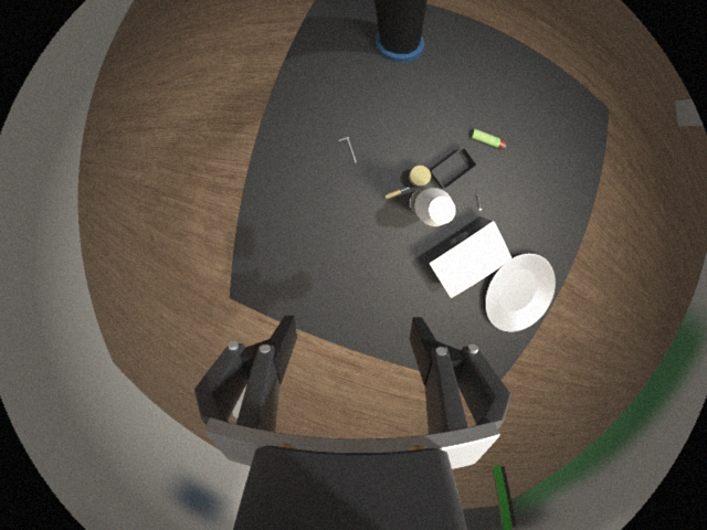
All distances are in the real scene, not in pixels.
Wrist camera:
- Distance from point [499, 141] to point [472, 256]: 21.5 cm
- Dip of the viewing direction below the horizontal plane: 70 deg
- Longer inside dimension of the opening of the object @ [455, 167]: 7.2 cm
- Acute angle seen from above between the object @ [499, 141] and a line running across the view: 12 deg
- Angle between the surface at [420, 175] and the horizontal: 0 deg
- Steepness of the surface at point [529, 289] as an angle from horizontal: 0 deg
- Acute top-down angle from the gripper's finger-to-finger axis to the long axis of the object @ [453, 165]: 40 deg
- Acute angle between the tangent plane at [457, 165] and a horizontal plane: 0 deg
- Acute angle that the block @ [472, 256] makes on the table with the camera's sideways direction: 37 deg
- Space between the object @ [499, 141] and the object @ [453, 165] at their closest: 3.1 cm
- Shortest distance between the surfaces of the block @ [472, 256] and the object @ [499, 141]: 13.5 cm
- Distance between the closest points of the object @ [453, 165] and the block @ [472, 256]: 7.9 cm
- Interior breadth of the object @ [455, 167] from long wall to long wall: 3.6 cm
